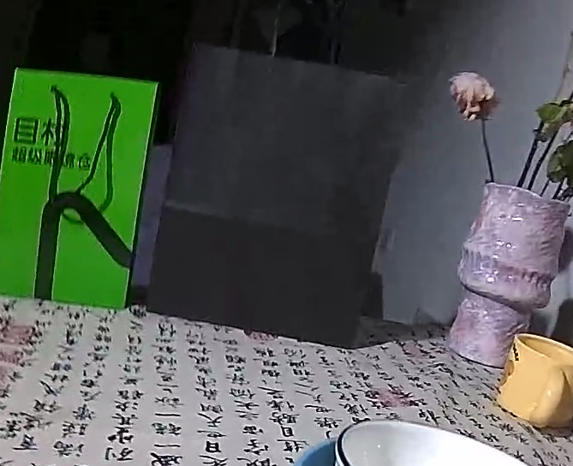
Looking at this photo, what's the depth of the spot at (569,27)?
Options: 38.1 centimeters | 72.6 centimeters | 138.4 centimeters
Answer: 138.4 centimeters
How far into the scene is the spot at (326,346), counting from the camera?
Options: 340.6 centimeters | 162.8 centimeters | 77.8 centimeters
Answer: 77.8 centimeters
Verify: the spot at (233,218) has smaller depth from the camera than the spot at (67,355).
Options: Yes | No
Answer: No
